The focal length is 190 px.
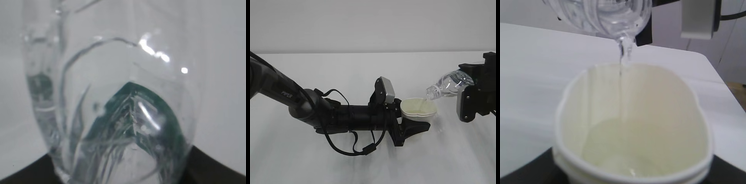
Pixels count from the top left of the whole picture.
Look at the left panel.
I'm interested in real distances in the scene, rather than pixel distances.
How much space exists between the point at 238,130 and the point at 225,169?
0.35m

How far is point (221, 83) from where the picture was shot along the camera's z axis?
0.36m

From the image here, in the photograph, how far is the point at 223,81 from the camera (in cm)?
36.3

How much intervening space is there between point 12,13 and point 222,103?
368 millimetres

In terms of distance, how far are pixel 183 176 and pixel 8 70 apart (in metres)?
0.22

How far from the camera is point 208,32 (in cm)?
36.5

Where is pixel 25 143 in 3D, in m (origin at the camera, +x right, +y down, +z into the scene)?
(-0.125, 0.074, 0.241)

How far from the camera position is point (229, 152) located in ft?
1.20

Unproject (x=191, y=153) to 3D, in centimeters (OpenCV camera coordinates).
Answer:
(2.8, 2.8, 7.9)

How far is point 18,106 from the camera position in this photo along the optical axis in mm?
223

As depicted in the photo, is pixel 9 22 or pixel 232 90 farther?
pixel 232 90

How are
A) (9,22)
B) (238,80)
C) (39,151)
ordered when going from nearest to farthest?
(9,22) → (39,151) → (238,80)

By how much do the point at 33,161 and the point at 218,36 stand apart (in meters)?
0.38

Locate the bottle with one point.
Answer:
(115, 95)

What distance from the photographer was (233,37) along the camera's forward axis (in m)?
0.35

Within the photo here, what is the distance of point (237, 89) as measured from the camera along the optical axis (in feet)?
1.17

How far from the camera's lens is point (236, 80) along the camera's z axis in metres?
0.35

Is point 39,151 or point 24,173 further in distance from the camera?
point 39,151
